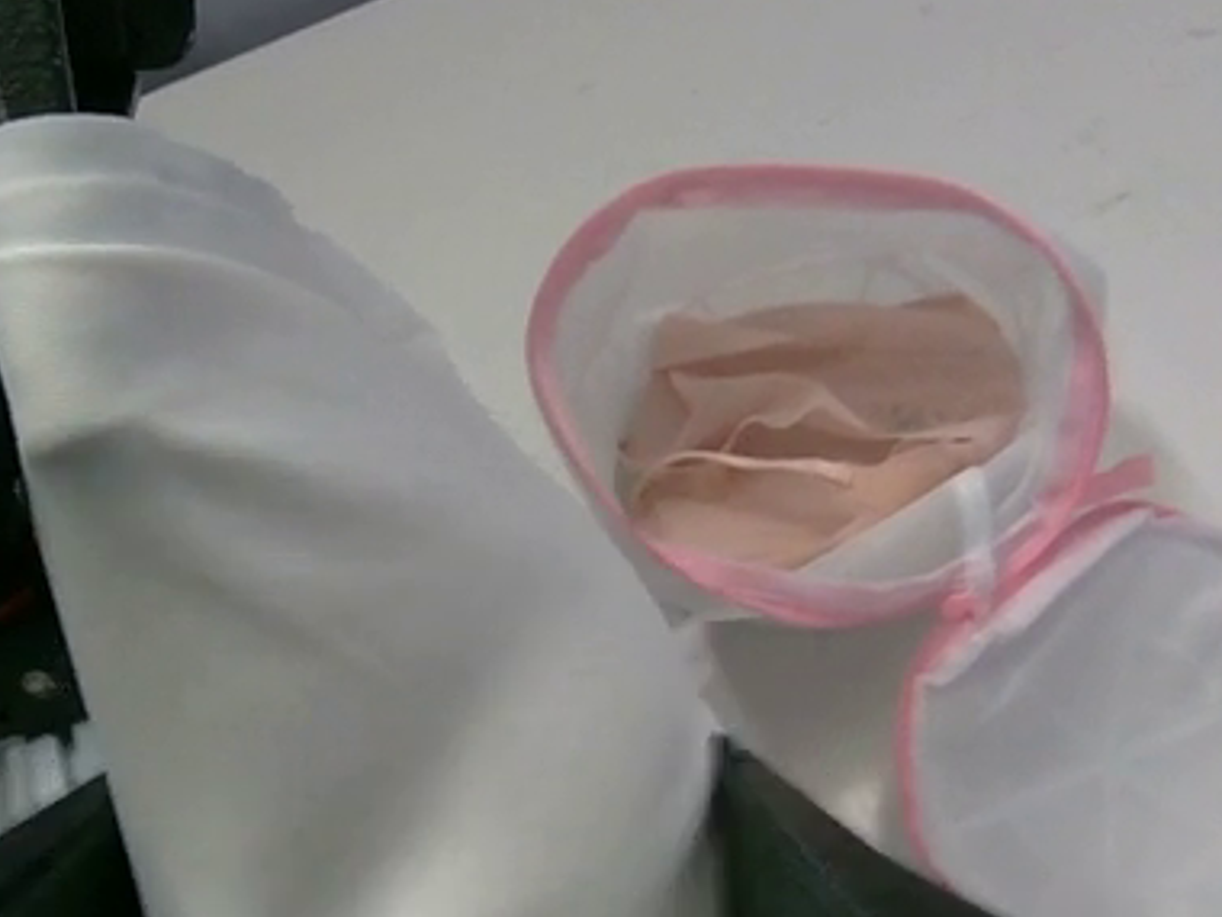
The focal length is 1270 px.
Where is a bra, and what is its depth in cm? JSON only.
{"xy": [818, 429], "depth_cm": 43.9}
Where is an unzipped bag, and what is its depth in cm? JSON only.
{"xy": [541, 384], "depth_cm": 40.0}
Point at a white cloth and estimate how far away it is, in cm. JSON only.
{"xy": [339, 654], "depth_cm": 10.2}
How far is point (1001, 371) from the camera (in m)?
0.419
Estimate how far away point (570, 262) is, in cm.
39.3
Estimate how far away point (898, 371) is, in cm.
43.9
